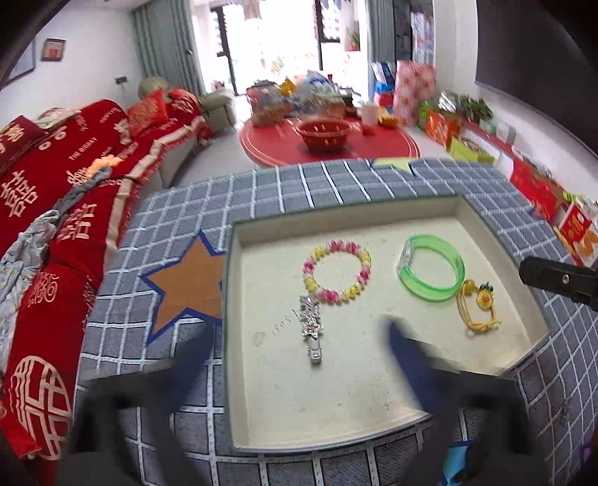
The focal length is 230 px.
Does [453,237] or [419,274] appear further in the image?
[453,237]

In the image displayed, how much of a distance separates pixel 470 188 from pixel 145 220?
1.821 feet

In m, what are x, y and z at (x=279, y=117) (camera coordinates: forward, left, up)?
(0.910, 0.103, 0.628)

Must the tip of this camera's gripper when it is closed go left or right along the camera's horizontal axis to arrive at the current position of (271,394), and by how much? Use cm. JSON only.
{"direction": "left", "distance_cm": 2.3}

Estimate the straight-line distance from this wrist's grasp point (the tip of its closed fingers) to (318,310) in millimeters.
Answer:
63

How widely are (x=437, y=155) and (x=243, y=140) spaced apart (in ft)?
5.301

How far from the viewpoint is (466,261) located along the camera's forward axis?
0.213 meters

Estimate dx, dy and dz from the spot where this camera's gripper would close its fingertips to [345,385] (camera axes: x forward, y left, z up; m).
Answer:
(0.019, -0.032, -0.061)

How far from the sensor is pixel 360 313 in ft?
0.615

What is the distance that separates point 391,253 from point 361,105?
886 millimetres

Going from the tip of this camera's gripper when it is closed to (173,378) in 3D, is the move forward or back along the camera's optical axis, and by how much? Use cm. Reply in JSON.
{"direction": "back", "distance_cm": 6.1}

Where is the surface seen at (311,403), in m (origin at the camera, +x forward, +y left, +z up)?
(0.143, -0.007, -0.108)

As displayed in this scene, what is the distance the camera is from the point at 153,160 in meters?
1.001

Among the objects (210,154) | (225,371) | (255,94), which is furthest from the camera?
(210,154)

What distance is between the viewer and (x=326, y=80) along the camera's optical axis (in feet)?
3.302

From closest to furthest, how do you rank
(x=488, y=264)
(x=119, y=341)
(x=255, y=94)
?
(x=119, y=341), (x=488, y=264), (x=255, y=94)

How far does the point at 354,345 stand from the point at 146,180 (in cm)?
116.9

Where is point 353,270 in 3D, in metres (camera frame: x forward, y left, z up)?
(0.218, -0.050, -0.014)

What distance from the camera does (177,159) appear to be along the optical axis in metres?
1.391

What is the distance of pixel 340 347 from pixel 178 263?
0.673 feet

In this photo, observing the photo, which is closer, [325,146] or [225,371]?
[225,371]

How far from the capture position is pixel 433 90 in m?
1.654

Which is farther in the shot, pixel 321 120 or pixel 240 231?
pixel 321 120

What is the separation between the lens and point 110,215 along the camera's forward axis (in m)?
0.677

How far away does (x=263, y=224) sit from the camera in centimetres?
23.9

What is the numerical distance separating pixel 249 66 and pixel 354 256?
4632mm

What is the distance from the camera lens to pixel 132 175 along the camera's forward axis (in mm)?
824
